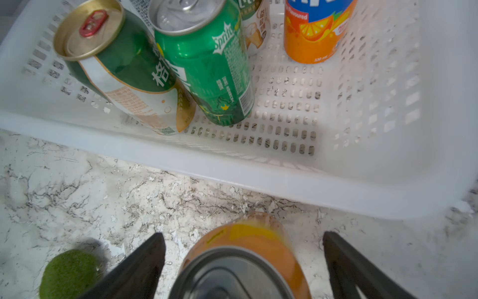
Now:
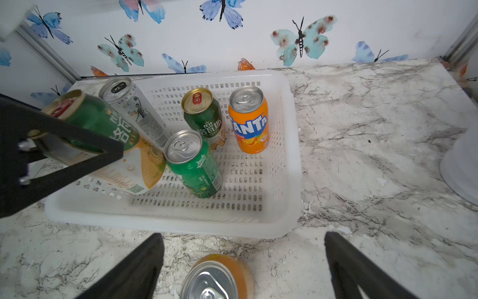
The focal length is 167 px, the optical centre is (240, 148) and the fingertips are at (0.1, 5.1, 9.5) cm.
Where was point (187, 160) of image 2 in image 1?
[195, 26]
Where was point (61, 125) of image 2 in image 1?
out of view
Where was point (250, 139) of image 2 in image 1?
[318, 24]
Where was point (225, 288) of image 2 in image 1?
out of view
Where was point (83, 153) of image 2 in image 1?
out of view
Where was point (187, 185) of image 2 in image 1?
[197, 95]
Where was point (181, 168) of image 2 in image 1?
[183, 50]
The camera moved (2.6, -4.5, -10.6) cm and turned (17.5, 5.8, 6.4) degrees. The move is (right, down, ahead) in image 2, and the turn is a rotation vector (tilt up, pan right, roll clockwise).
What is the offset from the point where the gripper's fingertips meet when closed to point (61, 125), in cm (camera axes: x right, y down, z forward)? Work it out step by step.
Match in image 1: out of view, so can't triangulate
Estimated depth ≈ 11.3 cm
Right of the camera = (x - centre x) × depth / focal length = (61 - 240) × 11.3 / 167 = -12.1 cm
Down from the camera = (y - centre y) × depth / focal length = (125 - 148) × 11.3 / 167 = -1.6 cm
From the fingertips = (right, down, depth) - fingertips = (-12.1, -1.6, 11.3) - (0.1, 5.1, 9.5) = (-12.2, -6.7, 1.8) cm
If I closed now, would that point be between the fingertips? no
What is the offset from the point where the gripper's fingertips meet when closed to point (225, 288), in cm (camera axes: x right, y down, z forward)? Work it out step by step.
Match in image 1: out of view, so can't triangulate
Estimated depth ≈ 14.9 cm
Right of the camera ≈ -1.3 cm
Down from the camera ≈ 11.6 cm
From the fingertips = (right, down, depth) - fingertips = (-1.3, 11.6, 14.9) - (0.1, 5.1, 9.5) = (-1.4, 6.5, 5.4) cm
If I closed now, would that point be between the fingertips? no
